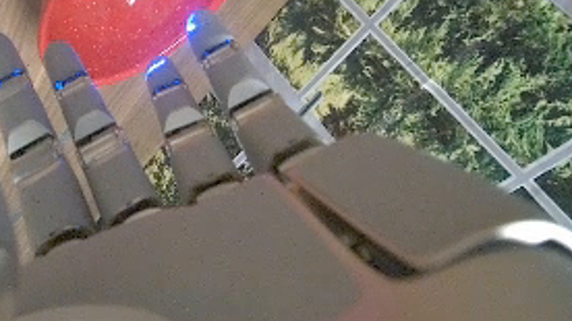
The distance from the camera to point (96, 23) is 307 millimetres.
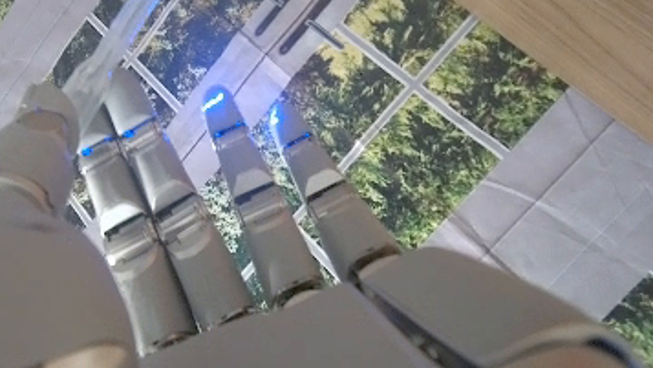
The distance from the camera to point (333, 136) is 501 millimetres.
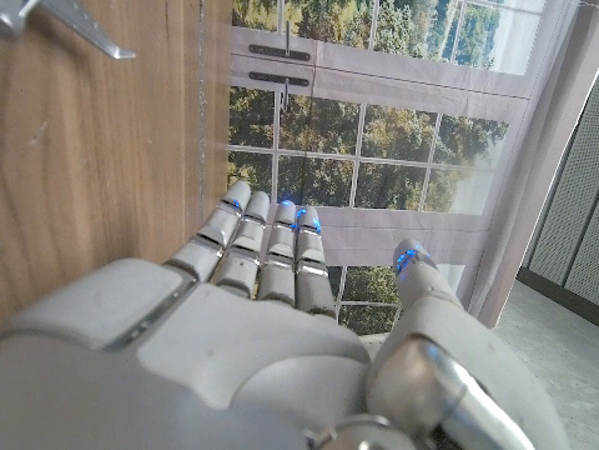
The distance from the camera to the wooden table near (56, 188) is 132 millimetres.
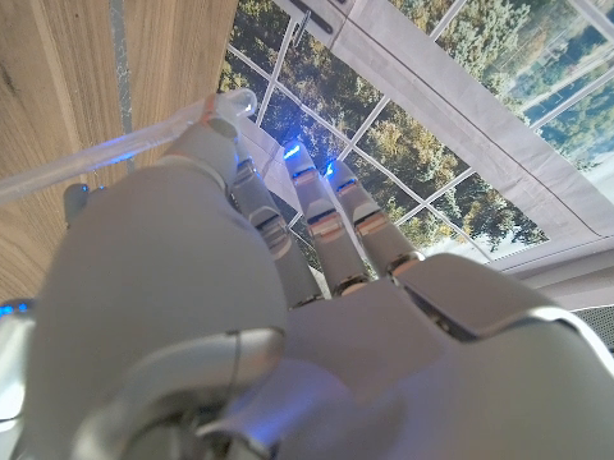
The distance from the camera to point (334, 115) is 566 millimetres.
